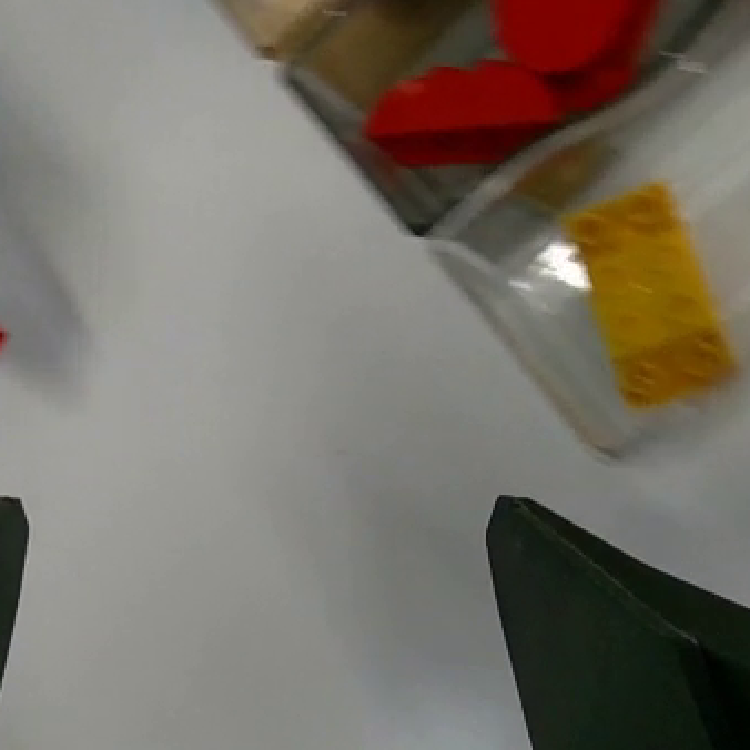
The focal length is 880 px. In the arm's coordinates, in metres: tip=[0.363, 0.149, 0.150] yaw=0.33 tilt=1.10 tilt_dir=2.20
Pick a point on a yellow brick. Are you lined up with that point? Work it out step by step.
Yellow brick: at (651, 302)
Where the gripper would land if it went straight down: (505, 528)
Gap right in the image ~ 0.051 m
Gap up in the image ~ 0.064 m
Image right, in the arm's axes = (cos(yaw), sin(yaw)) = (cos(0.33), sin(0.33)) = (0.946, 0.324)
Image up, in the arm's axes = (-sin(yaw), cos(yaw)) = (-0.324, 0.946)
Move = gap right * image right + gap up * image up = 0.051 * (0.946, 0.324) + 0.064 * (-0.324, 0.946) = (0.028, 0.077) m
New position = tip + move = (0.363, 0.149) + (0.028, 0.077) = (0.391, 0.226) m
Distance to move = sqrt(0.028**2 + 0.077**2) = 0.082 m
Lined up (within 0.02 m)? 0.082 >= 0.02, so no
